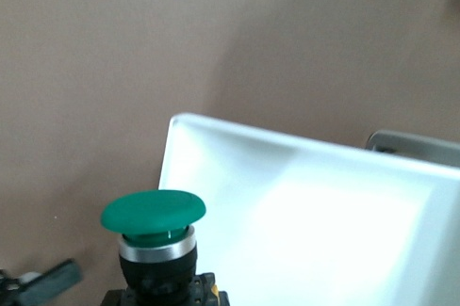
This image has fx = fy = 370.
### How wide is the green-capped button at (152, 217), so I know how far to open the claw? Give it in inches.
Around 1.5 inches.

